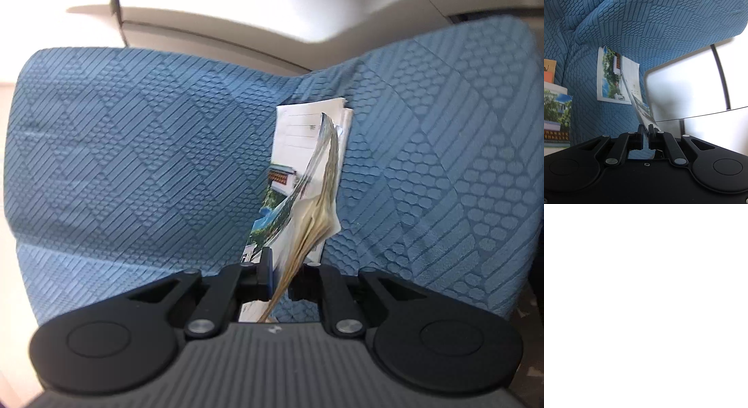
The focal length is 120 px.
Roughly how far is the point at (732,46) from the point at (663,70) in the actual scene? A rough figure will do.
0.39m

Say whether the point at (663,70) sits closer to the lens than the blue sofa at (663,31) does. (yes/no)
no

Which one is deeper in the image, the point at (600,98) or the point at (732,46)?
the point at (732,46)

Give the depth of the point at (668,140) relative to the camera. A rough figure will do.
0.09m

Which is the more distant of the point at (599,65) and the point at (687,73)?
the point at (687,73)

